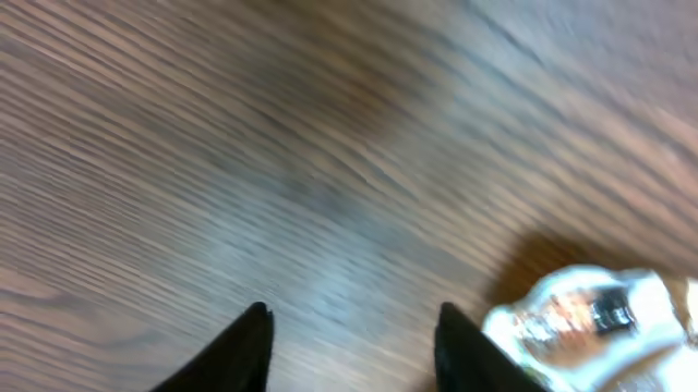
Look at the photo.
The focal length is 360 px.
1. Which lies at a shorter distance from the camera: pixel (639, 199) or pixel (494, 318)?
Pixel (639, 199).
